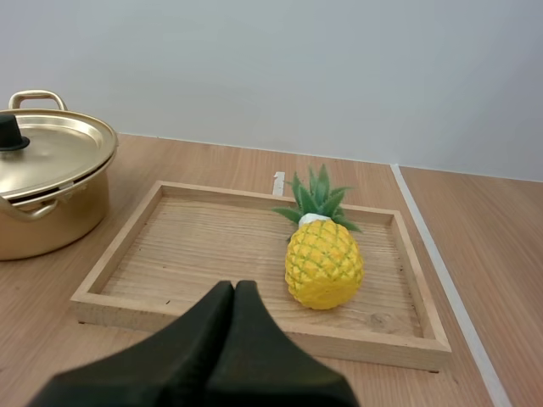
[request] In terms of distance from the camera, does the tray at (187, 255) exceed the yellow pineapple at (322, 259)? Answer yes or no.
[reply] Yes.
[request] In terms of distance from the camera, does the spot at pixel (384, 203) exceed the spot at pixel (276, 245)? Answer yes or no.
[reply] Yes.
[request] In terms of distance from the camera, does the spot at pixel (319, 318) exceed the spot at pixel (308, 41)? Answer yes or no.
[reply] No.
